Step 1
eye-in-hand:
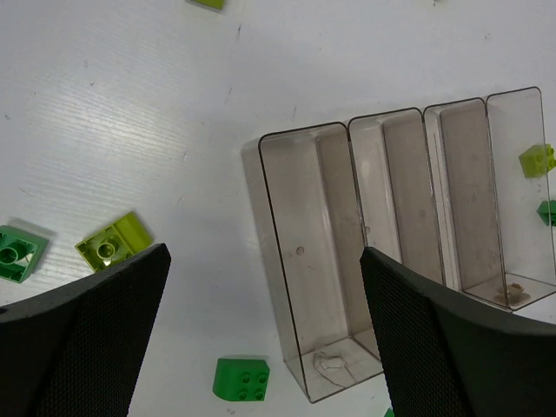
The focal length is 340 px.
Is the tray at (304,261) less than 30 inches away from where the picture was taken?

yes

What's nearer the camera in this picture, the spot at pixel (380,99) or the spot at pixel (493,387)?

the spot at pixel (493,387)

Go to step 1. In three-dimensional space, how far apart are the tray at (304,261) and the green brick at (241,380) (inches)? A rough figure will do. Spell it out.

five inches

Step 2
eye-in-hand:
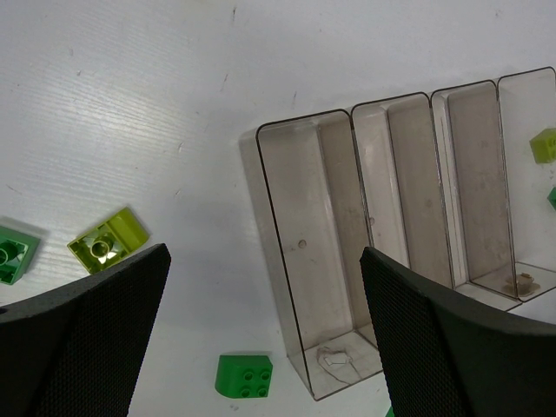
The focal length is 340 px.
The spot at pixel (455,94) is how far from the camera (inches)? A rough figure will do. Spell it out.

fourteen inches

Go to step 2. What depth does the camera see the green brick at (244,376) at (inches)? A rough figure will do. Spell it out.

twelve inches

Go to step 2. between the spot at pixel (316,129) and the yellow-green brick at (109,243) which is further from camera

the spot at pixel (316,129)

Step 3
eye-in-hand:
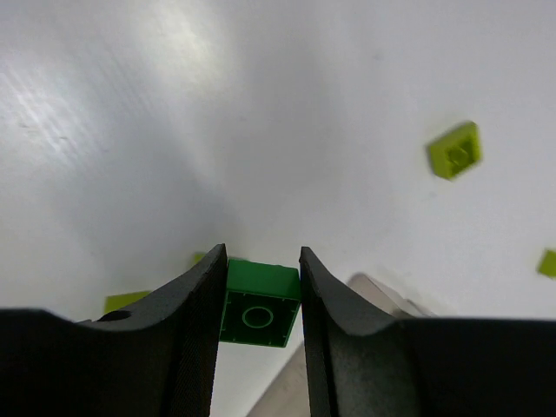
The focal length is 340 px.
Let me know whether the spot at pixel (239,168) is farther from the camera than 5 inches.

yes

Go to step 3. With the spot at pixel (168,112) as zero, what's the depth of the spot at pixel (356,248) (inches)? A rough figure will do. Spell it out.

four inches

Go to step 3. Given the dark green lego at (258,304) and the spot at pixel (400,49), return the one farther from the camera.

the spot at pixel (400,49)

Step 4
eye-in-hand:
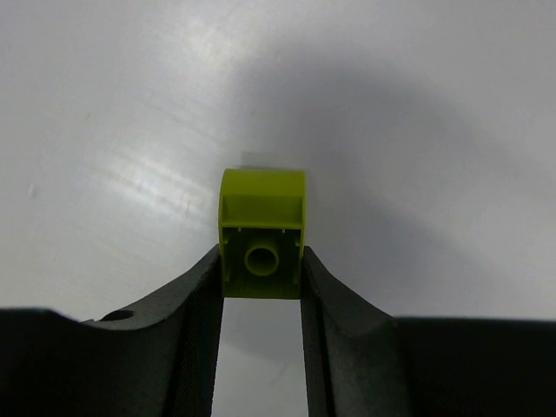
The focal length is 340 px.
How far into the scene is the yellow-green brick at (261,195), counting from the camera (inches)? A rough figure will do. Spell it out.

five inches

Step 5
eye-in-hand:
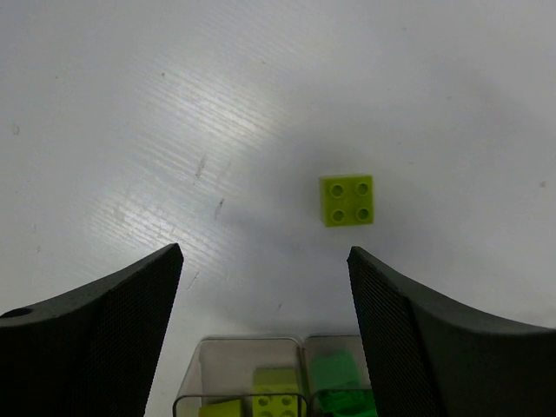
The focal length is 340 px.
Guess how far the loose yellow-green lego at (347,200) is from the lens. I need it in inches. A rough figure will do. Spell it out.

eight inches

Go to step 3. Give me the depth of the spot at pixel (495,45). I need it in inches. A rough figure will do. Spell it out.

eleven inches

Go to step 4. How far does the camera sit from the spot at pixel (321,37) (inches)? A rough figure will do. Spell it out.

five inches

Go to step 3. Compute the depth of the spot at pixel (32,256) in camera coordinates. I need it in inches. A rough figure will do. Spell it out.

nine inches

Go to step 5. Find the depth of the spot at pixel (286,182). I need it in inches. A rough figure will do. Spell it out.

nine inches

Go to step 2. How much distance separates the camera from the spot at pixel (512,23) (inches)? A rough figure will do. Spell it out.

fifteen inches

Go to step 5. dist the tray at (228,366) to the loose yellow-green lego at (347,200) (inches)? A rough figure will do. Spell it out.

six inches

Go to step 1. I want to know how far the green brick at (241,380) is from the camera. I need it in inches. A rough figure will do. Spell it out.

twelve inches

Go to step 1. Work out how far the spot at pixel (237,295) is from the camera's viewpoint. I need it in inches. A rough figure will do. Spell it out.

thirteen inches

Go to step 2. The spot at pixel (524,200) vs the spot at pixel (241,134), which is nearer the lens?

the spot at pixel (241,134)

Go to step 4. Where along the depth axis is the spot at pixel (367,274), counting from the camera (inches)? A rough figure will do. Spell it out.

six inches

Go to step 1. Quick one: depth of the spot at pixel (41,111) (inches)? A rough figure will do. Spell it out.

ten inches

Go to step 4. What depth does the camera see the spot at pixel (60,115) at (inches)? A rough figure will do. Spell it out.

five inches

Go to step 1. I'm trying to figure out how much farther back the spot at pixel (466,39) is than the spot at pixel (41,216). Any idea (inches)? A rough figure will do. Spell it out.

five inches

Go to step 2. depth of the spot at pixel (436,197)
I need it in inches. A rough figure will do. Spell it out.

twelve inches

